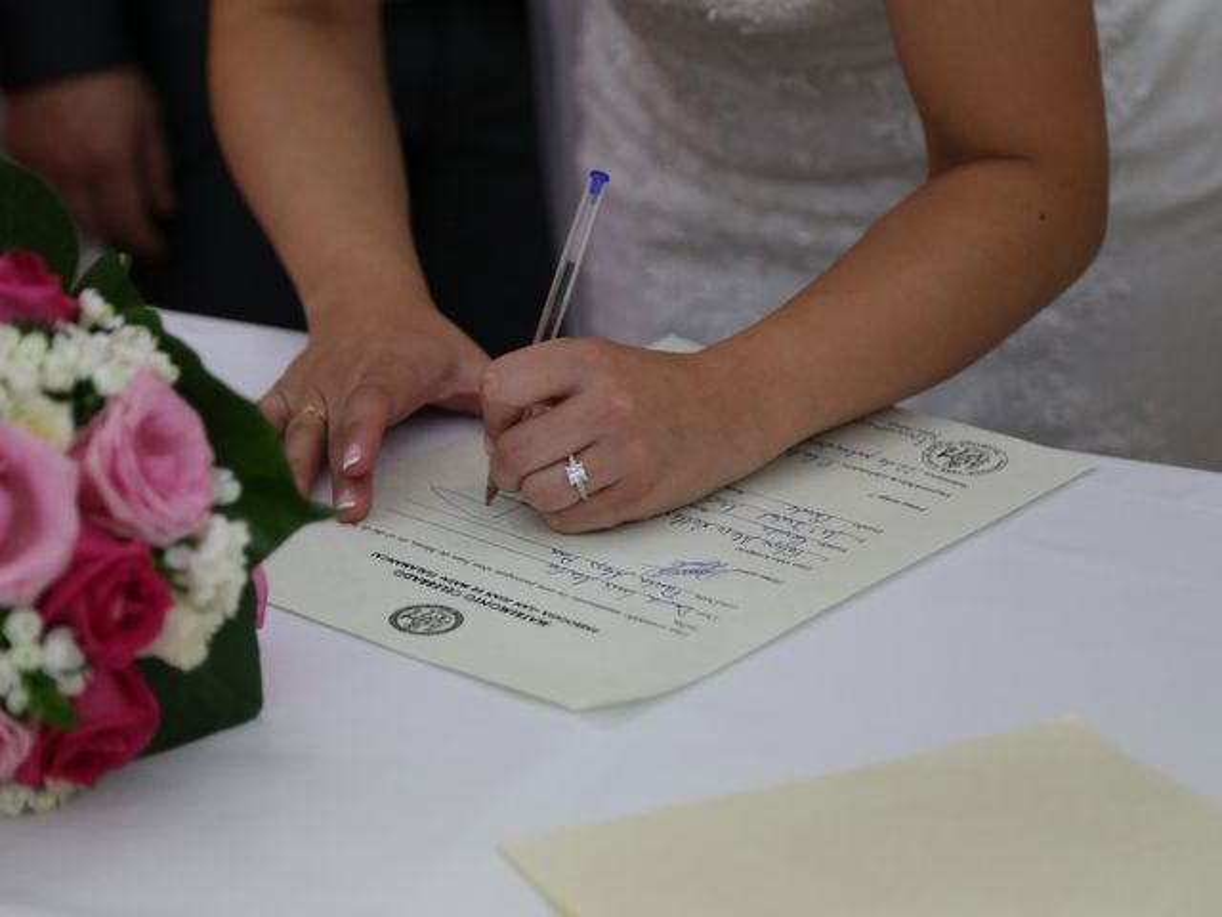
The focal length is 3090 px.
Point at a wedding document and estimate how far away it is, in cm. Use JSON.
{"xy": [652, 564], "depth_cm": 118.2}
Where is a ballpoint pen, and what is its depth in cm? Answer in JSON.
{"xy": [564, 277], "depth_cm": 127.1}
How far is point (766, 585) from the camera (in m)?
1.160
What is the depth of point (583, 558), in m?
1.191
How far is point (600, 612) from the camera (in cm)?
114.1
